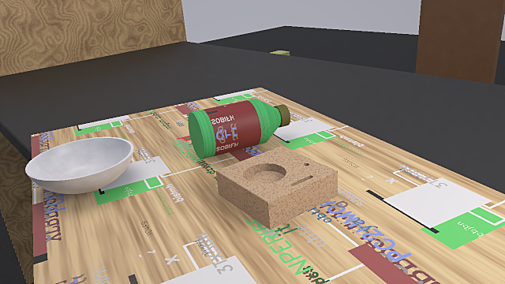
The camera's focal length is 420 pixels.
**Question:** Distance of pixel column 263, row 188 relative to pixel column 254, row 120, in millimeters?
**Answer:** approximately 149 millimetres

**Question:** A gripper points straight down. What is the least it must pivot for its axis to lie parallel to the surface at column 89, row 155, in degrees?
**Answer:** approximately 41 deg

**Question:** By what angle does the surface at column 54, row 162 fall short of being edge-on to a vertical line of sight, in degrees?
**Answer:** approximately 36 deg

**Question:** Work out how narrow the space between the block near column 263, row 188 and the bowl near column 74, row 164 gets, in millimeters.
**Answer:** approximately 109 millimetres

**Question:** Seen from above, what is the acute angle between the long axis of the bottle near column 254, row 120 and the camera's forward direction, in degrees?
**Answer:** approximately 66 deg

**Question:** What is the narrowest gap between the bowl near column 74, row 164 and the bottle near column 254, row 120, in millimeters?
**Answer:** approximately 77 millimetres

